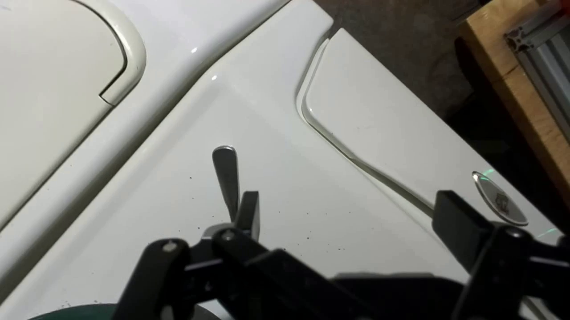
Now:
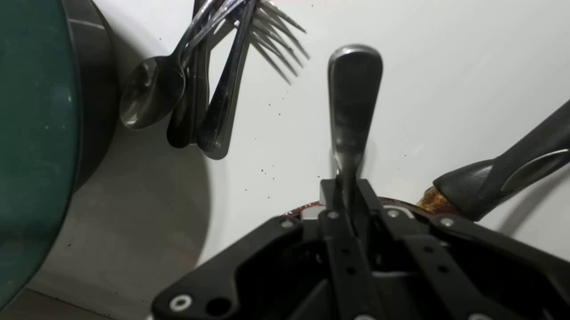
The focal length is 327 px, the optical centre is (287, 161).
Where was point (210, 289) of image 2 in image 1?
on the gripper
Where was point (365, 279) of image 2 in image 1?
on the gripper
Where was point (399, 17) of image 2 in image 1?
out of view
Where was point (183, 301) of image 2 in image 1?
on the gripper
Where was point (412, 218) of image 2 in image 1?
on the gripper
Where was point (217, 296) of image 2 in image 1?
on the gripper
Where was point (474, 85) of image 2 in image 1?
out of view
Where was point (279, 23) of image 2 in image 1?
out of view
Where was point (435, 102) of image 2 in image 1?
out of view
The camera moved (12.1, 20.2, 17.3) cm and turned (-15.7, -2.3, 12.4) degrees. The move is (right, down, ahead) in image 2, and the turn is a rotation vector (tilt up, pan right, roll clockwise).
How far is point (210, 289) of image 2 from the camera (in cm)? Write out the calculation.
Match in image 1: it moves with the camera, so can't triangulate
Depth ≈ 8.8 cm
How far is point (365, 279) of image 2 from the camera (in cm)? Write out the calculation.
Match in image 1: it moves with the camera, so can't triangulate
Depth ≈ 8.6 cm
